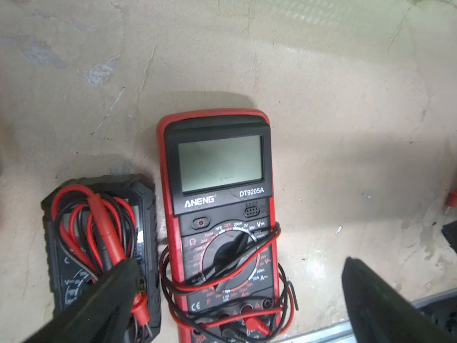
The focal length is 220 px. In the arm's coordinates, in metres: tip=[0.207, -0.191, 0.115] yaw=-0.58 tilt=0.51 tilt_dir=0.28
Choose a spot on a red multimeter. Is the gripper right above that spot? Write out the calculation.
Red multimeter: at (220, 210)
Spot straight below the gripper: (210, 212)
Gap right in the picture ~ 0.007 m
Gap up in the picture ~ 0.001 m
Picture right, in the arm's axes = (cos(yaw), sin(yaw)) = (cos(-0.58), sin(-0.58)) = (0.836, -0.548)
Picture up, in the arm's axes = (-sin(yaw), cos(yaw)) = (0.548, 0.836)
Move = gap right * picture right + gap up * picture up = 0.007 * (0.836, -0.548) + 0.001 * (0.548, 0.836) = (0.006, -0.003) m
Target = tip + move = (0.207, -0.191) + (0.006, -0.003) = (0.213, -0.194) m
Distance to move = sqrt(0.006**2 + (-0.003)**2) = 0.007 m
Lined up (within 0.02 m)? 0.007 < 0.02, so yes
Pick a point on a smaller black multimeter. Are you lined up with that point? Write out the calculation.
Smaller black multimeter: at (99, 244)
Spot straight below the gripper: (210, 212)
Gap right in the picture ~ -0.069 m
Gap up in the picture ~ -0.008 m
Picture right, in the arm's axes = (cos(yaw), sin(yaw)) = (cos(-0.58), sin(-0.58)) = (0.836, -0.548)
Picture up, in the arm's axes = (-sin(yaw), cos(yaw)) = (0.548, 0.836)
Move = gap right * picture right + gap up * picture up = -0.069 * (0.836, -0.548) + (-0.008) * (0.548, 0.836) = (-0.062, 0.031) m
Target = tip + move = (0.207, -0.191) + (-0.062, 0.031) = (0.145, -0.160) m
Distance to move = sqrt((-0.062)**2 + 0.031**2) = 0.069 m
Lined up (within 0.02 m)? 0.069 >= 0.02, so no
